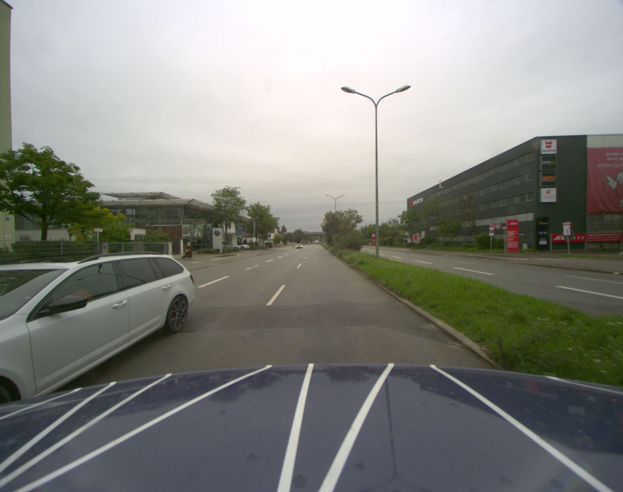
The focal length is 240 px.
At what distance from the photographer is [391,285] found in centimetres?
698

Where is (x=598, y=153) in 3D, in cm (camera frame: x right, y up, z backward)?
(3022, 978, -2493)

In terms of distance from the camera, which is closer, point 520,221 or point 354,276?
point 354,276

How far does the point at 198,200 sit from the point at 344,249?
2045 centimetres

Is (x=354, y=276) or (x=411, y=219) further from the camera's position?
(x=411, y=219)

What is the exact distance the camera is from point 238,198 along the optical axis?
3861 cm

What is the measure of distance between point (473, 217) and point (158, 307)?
3741 centimetres

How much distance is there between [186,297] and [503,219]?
3705cm

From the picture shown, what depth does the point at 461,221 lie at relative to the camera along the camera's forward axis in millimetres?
35421

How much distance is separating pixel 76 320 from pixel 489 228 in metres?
40.2

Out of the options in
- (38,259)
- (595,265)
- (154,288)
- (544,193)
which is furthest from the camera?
(544,193)

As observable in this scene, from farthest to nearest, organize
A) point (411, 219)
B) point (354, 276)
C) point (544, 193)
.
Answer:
point (411, 219)
point (544, 193)
point (354, 276)

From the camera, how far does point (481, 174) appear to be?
33.8 metres

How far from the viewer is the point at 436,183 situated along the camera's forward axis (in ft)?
152

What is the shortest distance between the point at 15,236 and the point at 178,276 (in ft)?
76.3

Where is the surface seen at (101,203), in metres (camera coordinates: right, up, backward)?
(-13.28, 2.70, -14.94)

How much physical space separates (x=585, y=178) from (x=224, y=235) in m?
48.9

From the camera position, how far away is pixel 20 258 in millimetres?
10799

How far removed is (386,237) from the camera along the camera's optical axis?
7179cm

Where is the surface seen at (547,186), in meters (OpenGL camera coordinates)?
(25.01, 6.34, -25.06)

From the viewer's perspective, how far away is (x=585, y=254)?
1737 centimetres

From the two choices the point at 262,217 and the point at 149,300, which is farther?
the point at 262,217

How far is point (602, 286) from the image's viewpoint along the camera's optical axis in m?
7.84
